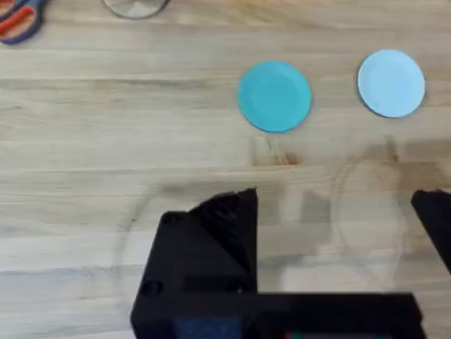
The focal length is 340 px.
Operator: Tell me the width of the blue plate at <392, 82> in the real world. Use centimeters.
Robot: approx. 11.6 centimeters
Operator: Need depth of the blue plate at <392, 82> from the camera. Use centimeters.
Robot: approx. 56.5 centimeters
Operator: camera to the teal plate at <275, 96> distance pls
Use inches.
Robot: approx. 21.3 inches
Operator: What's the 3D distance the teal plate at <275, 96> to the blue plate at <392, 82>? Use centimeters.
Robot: approx. 19.7 centimeters
